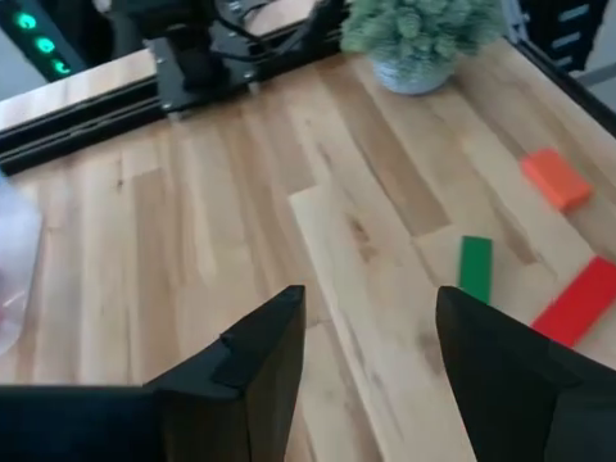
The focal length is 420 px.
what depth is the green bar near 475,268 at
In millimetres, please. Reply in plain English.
320 millimeters from the camera.
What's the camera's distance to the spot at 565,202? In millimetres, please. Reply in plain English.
334 millimeters from the camera.
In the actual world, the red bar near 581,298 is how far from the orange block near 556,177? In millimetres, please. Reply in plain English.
Somewhere around 115 millimeters.
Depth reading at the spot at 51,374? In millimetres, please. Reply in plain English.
Roughly 381 millimeters.
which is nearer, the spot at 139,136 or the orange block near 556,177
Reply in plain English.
The orange block near 556,177, it seems.
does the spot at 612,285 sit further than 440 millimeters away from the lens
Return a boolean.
False
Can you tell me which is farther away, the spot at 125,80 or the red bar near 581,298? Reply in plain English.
The spot at 125,80 is further away.
